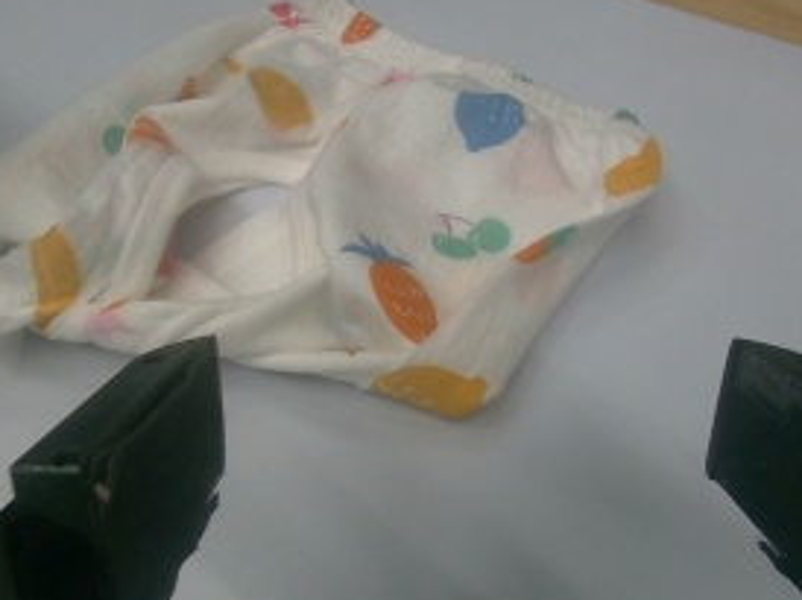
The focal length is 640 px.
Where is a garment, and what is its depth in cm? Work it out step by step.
Location: (461, 182)
Edges: (22, 146), (606, 237)
Size in the image = sqrt((606 - 22)^2 + (237 - 146)^2) = 591 px
True size: about 21.9 cm
Distance from the camera = focal length * true size / size in the image = 640 * 21.9 / 591 = 23.7 cm
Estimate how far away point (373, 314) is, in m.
0.189
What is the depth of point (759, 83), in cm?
28.2
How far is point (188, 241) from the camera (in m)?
0.246
